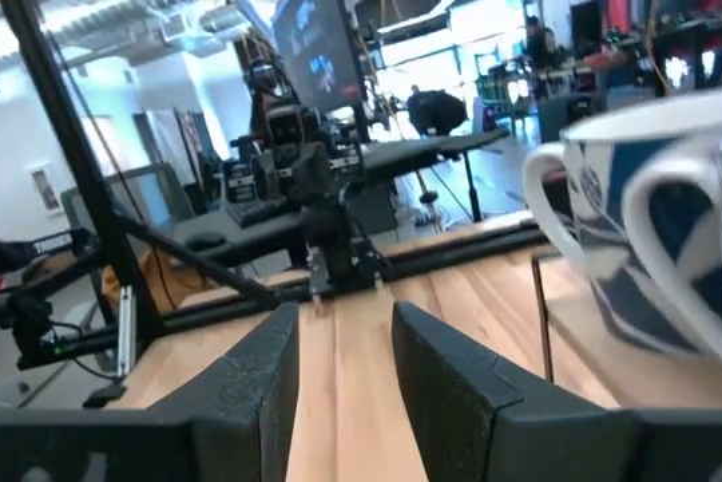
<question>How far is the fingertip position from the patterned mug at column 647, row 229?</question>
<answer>~135 mm.</answer>
